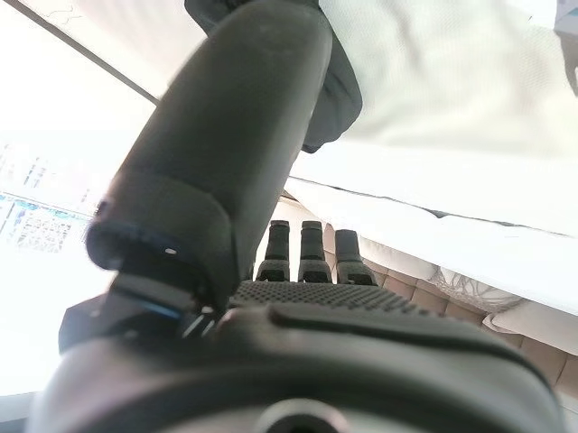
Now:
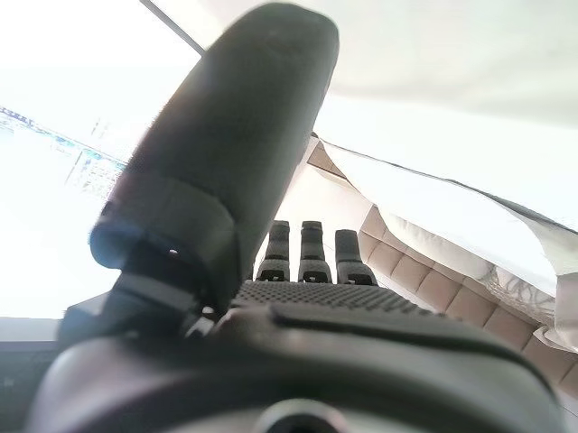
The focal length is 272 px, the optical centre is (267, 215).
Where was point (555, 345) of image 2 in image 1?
[502, 329]
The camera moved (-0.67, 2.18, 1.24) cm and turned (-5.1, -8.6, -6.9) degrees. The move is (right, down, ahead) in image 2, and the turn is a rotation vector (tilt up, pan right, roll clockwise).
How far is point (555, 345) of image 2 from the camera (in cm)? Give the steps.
Same point in image 1: (502, 329)
Lens distortion: small
Without the rotation = (502, 329) rotated by (5.1, 8.6, 6.9) degrees = (555, 349)
Disparity in y = 349 - 345 = 4 px, too small to triangulate
Estimated depth ≈ 151.0 cm
